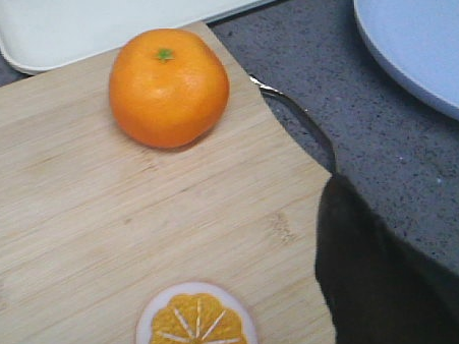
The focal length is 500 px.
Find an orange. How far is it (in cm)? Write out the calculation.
Pixel: (169, 80)
Opposite edges: (109, 88), (228, 88)
Apparent size = 228 - 109 = 119 px
Real size ~ 7.1 cm
Depth = focal length * real size / apparent size = 500 * 7.1 / 119 = 29.8 cm
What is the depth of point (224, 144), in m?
0.318
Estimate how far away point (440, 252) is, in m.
0.289
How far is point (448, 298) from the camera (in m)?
0.069
